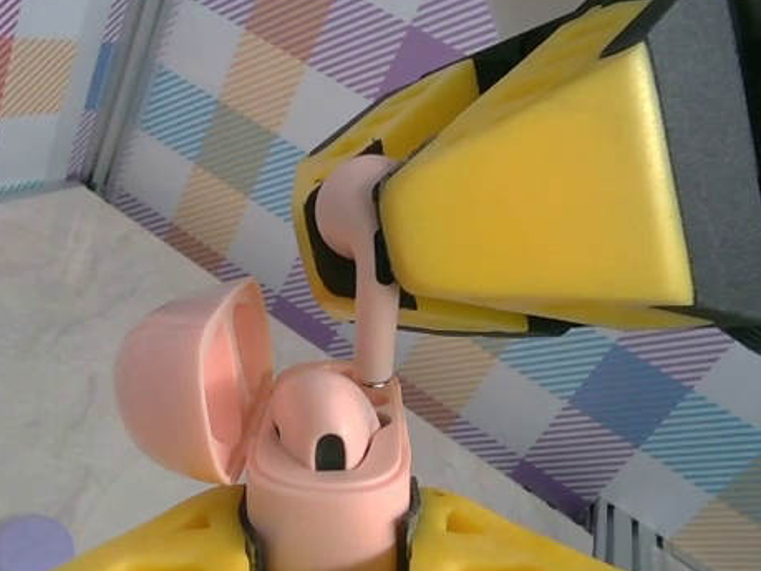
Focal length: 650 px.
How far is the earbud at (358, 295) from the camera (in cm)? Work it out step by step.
Actual size ≈ 3.2 cm
Opposite edges: (353, 158), (362, 382)
Size in pixels = √((362 − 353)² + (382 − 158)²) = 224 px
Distance = focal length × actual size / size in pixels = 650 × 3.2 / 224 = 9.3 cm
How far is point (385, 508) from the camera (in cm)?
7.2
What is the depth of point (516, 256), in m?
0.083
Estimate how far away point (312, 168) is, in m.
0.117
